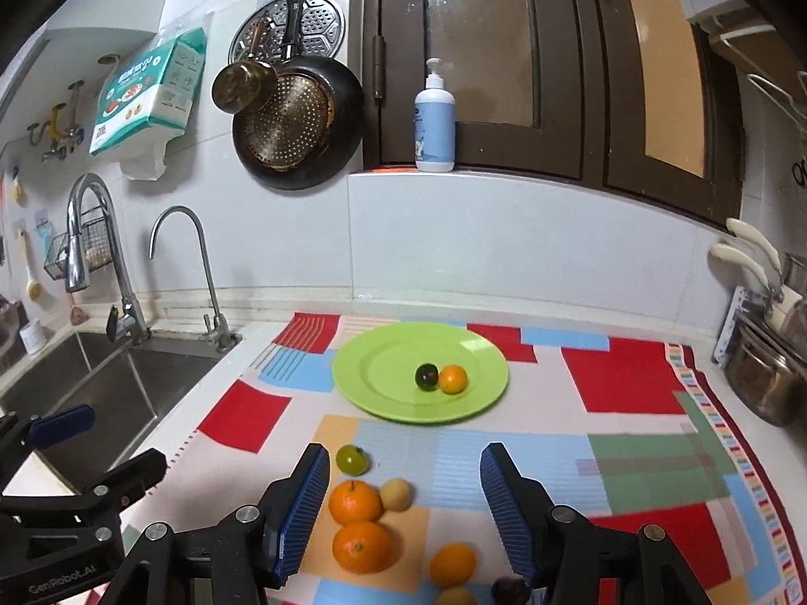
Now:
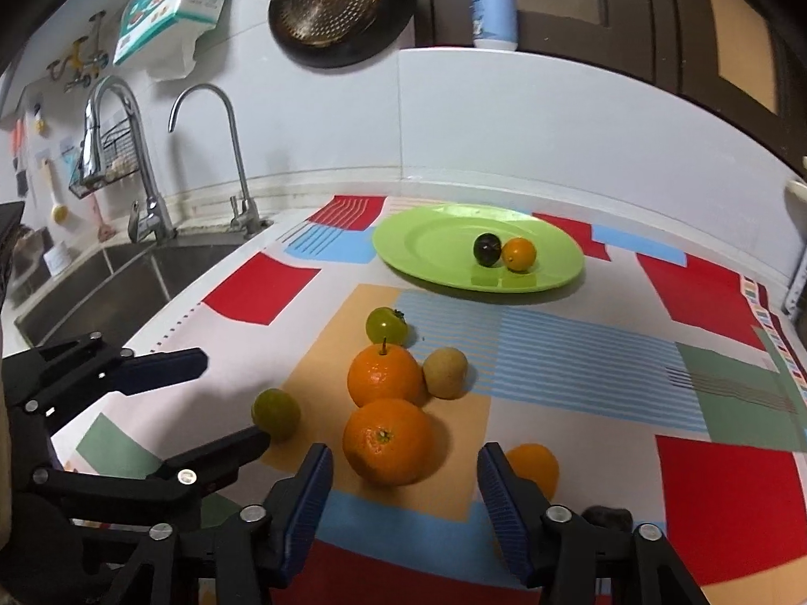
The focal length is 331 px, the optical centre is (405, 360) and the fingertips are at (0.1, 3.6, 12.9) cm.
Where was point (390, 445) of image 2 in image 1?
[363, 552]
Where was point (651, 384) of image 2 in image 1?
[560, 478]
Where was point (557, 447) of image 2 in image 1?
[480, 542]
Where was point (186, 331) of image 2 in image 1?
[189, 457]
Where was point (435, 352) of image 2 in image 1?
[388, 482]
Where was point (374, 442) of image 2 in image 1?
[353, 551]
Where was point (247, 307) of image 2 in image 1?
[236, 435]
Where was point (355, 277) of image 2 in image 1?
[321, 406]
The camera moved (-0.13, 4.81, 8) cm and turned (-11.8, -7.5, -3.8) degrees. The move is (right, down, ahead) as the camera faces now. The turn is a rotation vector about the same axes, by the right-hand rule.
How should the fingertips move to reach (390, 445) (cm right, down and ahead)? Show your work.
Match in image 1: (363, 552)
Lens distortion: too large to triangulate
Depth by eye ≈ 13.3 cm
Right of the camera = (x - centre x) * depth / focal length = (390 - 405) * 13.3 / 331 = -0.6 cm
Down from the camera = (y - centre y) * depth / focal length = (445 - 360) * 13.3 / 331 = 3.4 cm
From the fingertips = (right, down, depth) - fingertips = (-0.6, 3.4, 13.3) - (0.1, 3.6, 12.9) = (-0.7, -0.2, 0.4) cm
If I closed now, would that point be between the fingertips? yes
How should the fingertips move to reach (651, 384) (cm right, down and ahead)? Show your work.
Match in image 1: (560, 478)
Lens distortion: too large to triangulate
Depth by eye ≈ 18.9 cm
Right of the camera ≈ 17.6 cm
Down from the camera ≈ 1.7 cm
From the fingertips = (right, down, depth) - fingertips = (17.6, 1.7, 18.9) - (0.1, 3.6, 12.9) = (17.5, -1.9, 6.0) cm
If I closed now, would that point be between the fingertips? no
